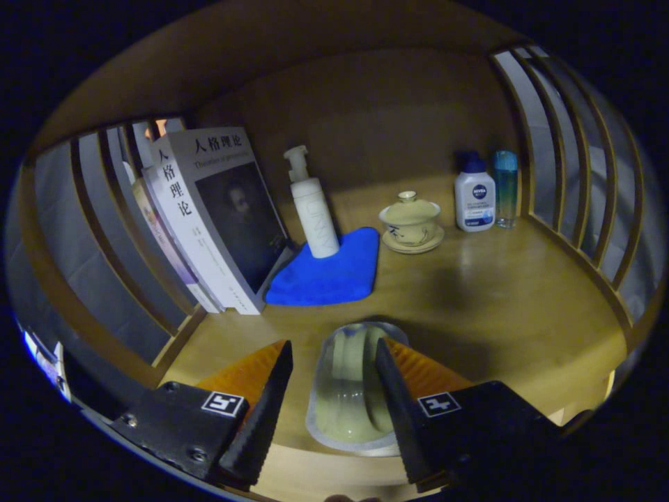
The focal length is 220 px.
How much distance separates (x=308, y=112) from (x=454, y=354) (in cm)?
37.4

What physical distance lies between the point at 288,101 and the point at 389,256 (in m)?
0.304

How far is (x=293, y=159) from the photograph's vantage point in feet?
0.956

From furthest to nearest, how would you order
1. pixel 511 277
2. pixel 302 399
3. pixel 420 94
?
pixel 420 94, pixel 511 277, pixel 302 399

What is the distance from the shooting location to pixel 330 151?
29.8cm

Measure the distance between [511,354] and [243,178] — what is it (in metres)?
0.377

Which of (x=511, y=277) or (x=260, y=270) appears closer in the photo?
(x=511, y=277)

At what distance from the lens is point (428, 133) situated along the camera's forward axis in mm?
256

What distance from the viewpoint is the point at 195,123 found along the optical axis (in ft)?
0.911

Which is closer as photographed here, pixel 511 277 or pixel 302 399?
pixel 302 399

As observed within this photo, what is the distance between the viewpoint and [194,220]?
0.200 metres

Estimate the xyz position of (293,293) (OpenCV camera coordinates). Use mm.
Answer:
(-49, 58, 261)

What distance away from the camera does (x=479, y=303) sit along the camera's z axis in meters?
0.181

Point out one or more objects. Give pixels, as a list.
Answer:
- clear packet (350,384)

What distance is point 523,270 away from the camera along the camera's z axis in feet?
0.630

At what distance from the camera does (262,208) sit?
1.042 ft

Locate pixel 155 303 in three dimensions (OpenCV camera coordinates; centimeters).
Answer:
(-23.2, 7.6, 21.0)

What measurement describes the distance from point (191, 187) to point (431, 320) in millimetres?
279
